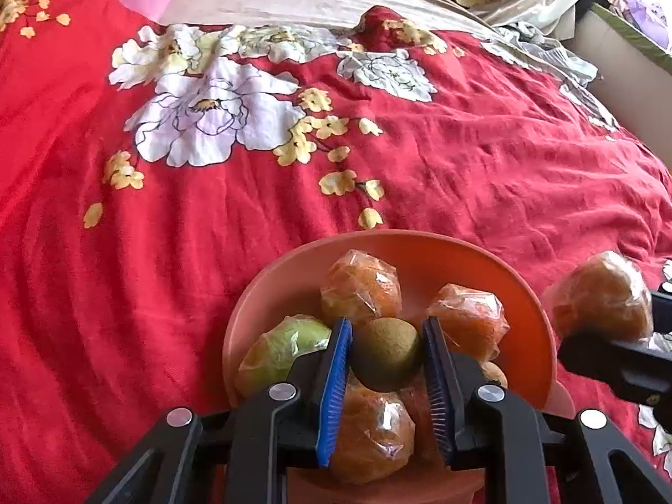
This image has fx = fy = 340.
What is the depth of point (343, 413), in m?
0.115
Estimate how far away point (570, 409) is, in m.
0.137
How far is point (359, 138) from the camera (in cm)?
23.5
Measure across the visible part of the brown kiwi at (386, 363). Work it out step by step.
Physical span: about 2.6 cm
Edges: (386, 317), (386, 392)
Apparent span = 392 - 317 = 75 px
